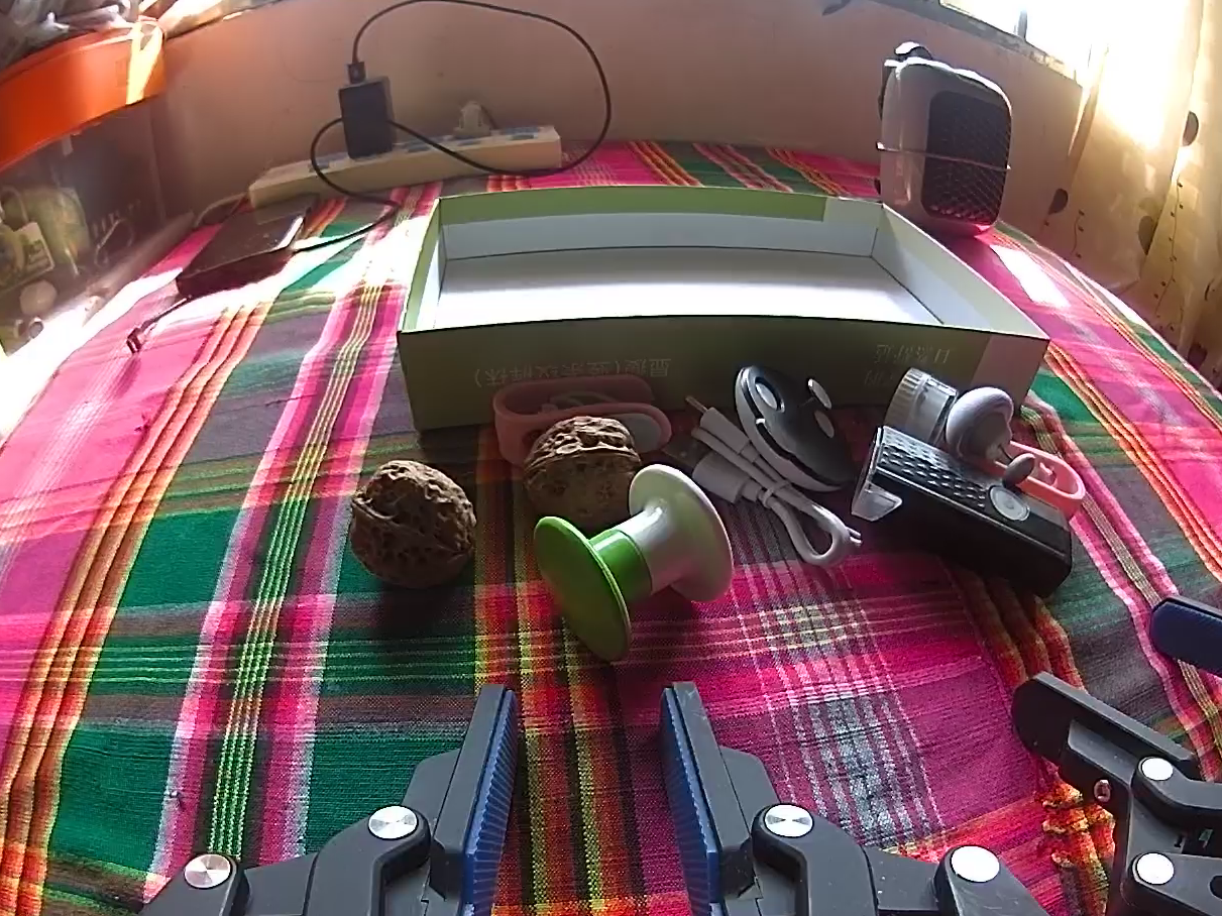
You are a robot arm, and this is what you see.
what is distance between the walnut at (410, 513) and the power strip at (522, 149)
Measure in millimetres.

404mm

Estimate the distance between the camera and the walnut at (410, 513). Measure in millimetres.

137mm

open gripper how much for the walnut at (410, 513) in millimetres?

29mm

